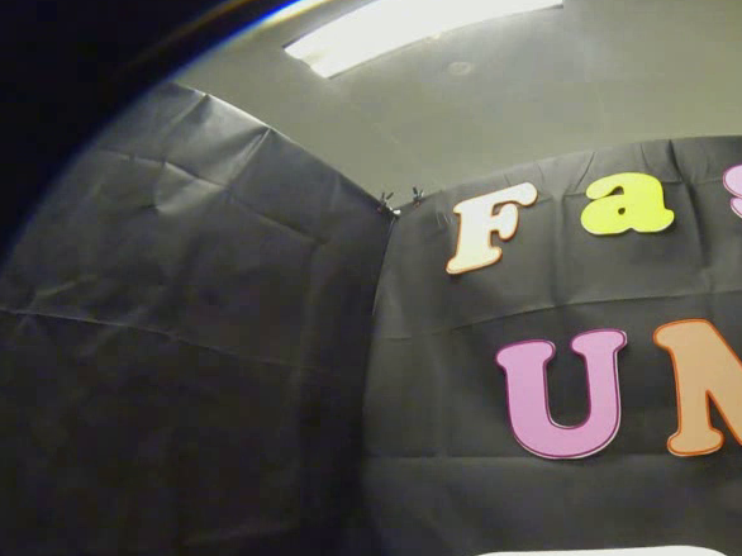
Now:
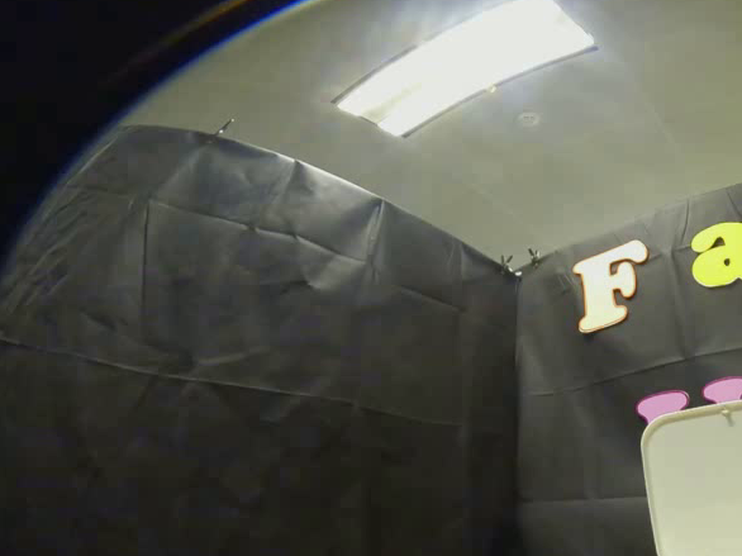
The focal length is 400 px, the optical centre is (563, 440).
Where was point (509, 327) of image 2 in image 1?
[374, 265]
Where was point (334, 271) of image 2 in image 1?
[188, 195]
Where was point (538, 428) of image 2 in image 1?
[388, 379]
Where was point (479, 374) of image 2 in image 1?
[328, 315]
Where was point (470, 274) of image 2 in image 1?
[340, 207]
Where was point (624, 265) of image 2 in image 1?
[509, 207]
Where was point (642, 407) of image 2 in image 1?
[502, 356]
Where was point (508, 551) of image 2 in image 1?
[349, 516]
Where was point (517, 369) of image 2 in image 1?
[374, 313]
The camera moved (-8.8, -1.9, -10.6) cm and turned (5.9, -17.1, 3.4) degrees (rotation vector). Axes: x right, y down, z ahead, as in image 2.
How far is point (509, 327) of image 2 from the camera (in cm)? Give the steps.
In image 1: (374, 265)
Lens distortion: too large to triangulate
Depth ≈ 126.3 cm
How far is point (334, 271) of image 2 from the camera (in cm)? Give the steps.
In image 1: (188, 195)
Lens distortion: too large to triangulate
Depth ≈ 66.9 cm
